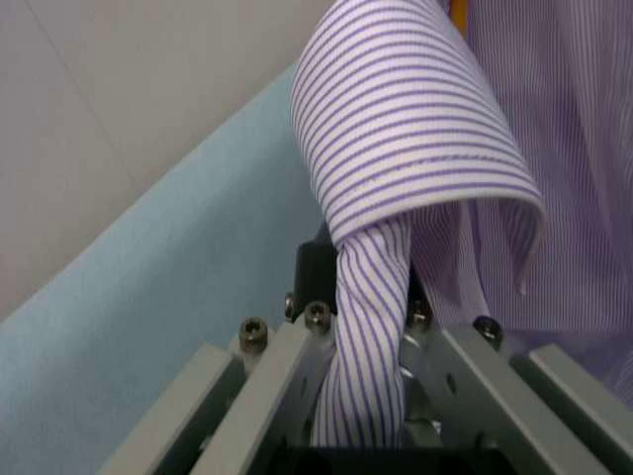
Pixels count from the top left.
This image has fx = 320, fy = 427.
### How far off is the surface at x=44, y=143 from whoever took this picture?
I'd estimate 357 mm.

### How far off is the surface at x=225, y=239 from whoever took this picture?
I'd estimate 407 mm.

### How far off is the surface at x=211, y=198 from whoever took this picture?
I'd estimate 398 mm.

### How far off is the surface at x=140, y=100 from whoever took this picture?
I'd estimate 416 mm.

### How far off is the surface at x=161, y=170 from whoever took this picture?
I'd estimate 458 mm.

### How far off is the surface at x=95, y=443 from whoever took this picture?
I'd estimate 344 mm.

